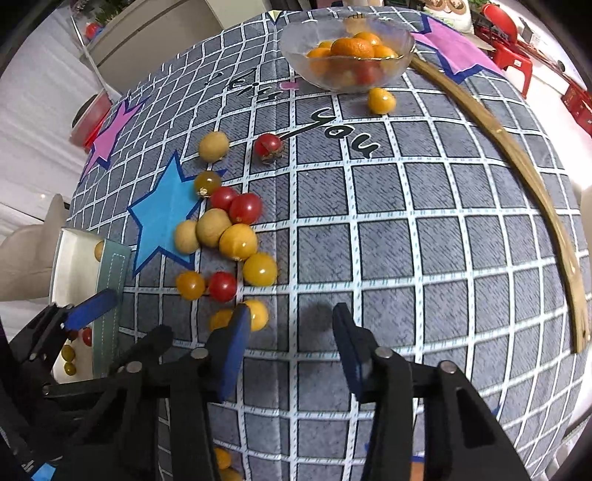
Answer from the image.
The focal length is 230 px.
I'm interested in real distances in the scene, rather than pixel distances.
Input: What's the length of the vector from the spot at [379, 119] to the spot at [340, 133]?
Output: 0.037 m.
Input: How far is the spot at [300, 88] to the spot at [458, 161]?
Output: 0.159 m.
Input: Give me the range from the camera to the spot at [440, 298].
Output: 0.116 m.
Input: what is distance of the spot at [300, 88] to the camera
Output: 0.181 m.
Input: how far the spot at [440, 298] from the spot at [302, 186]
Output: 0.118 m.
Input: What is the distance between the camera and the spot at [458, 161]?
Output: 0.128 m.
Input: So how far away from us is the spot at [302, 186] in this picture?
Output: 0.155 m.
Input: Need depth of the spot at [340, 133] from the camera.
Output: 0.158 m.
